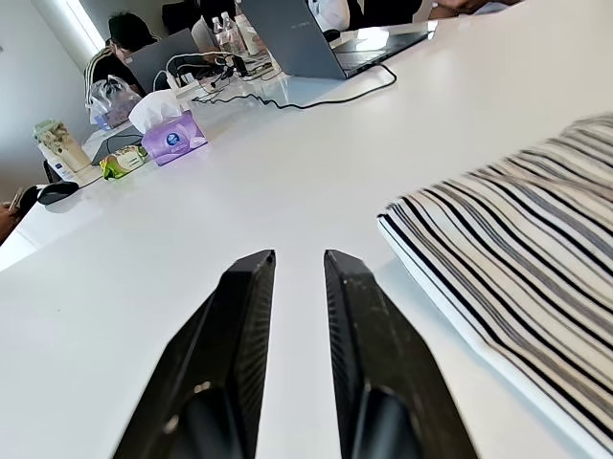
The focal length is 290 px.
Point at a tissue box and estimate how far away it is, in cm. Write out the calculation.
Location: (179, 136)
Edge pixels: (148, 151), (197, 126)
Size in pixels = √((197 - 148)² + (151 - 126)²) = 55 px
True size ≈ 11.1 cm
Depth = focal length × true size / size in pixels = 290 × 11.1 / 55 = 58.5 cm
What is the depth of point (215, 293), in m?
0.071
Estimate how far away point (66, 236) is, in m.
0.470
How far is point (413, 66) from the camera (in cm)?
50.1
